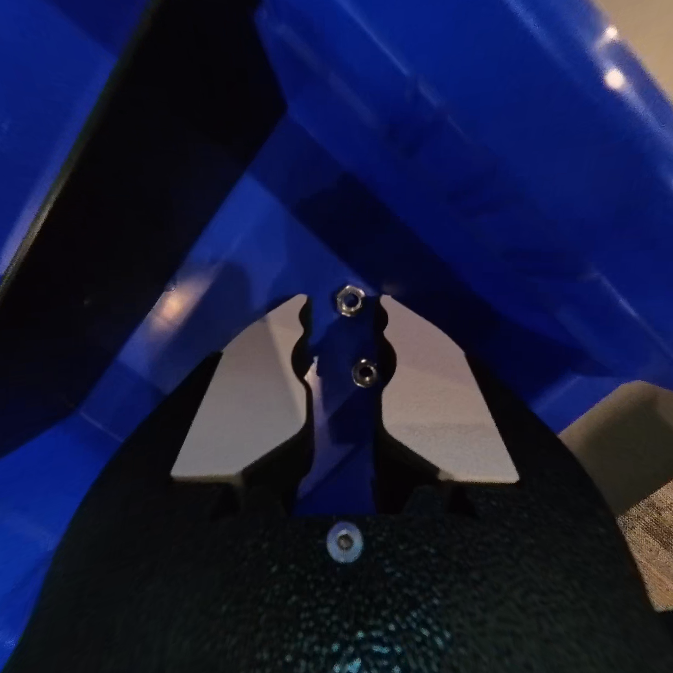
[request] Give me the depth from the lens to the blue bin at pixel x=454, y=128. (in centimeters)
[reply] 6.2 cm
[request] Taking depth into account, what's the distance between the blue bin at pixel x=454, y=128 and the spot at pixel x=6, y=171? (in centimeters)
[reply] 18.8 cm
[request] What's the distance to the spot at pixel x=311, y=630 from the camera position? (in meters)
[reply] 0.043 m
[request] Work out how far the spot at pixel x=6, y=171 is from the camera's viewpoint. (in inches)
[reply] 5.4 in
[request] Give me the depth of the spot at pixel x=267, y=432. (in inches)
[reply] 2.9 in
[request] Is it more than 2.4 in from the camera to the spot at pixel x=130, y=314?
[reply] Yes
